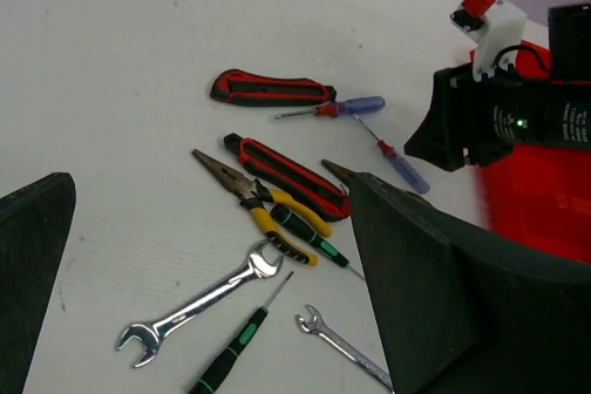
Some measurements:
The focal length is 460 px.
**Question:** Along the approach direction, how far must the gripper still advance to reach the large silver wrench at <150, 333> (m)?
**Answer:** 0.027

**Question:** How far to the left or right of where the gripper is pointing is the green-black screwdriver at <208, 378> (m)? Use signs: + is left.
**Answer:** 0.010

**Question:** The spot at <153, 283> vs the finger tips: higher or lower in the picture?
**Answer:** lower

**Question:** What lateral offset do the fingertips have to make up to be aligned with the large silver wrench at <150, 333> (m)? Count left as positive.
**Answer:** 0.058

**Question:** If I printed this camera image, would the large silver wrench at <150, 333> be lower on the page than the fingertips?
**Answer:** yes

